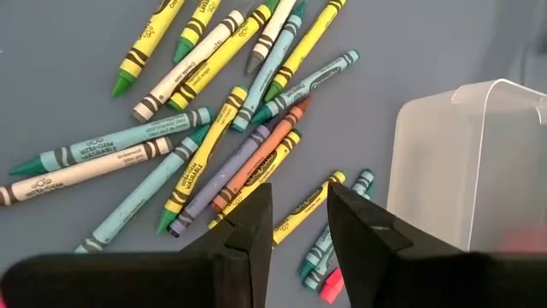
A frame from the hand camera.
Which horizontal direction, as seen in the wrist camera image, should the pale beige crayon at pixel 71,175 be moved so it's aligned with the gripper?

right

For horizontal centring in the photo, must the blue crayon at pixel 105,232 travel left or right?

right

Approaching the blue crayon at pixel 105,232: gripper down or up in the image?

down

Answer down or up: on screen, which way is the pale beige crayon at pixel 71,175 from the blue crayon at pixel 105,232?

up

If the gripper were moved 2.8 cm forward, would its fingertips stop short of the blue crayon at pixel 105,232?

no

